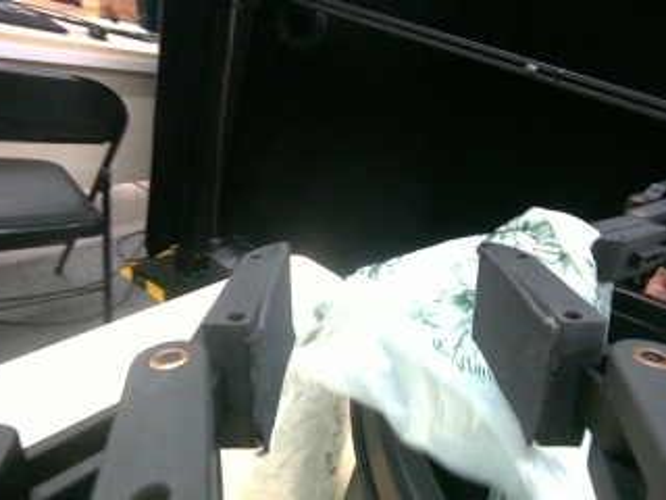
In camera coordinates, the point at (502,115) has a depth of 110.9 centimetres.
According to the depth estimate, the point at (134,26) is 187.9 centimetres from the camera.
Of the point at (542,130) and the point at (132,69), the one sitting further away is the point at (132,69).
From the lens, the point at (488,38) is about 108.9 centimetres away.
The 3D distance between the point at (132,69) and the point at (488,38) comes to 113.0 centimetres.
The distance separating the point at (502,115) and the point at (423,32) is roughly 29.6 centimetres.
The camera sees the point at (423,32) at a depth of 114.8 centimetres.
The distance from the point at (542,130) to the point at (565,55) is 16.9 centimetres.
